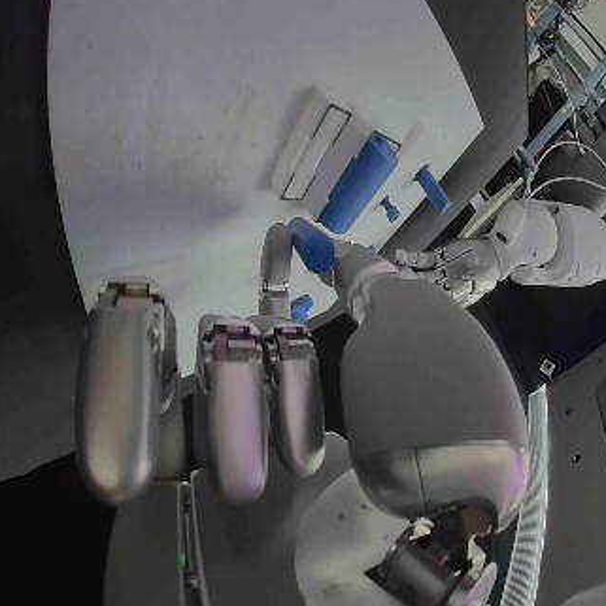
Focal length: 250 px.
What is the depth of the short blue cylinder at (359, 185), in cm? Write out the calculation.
Physical size ~ 2.2 cm
Opposite edges: (344, 173), (372, 195)
Apparent size = sqrt((372 - 344)**2 + (195 - 173)**2) = 36 px
Depth = focal length * physical size / apparent size = 250 * 2.2 / 36 = 15.3 cm
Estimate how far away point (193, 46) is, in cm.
6.7
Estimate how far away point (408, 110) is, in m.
0.166
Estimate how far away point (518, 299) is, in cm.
206.3
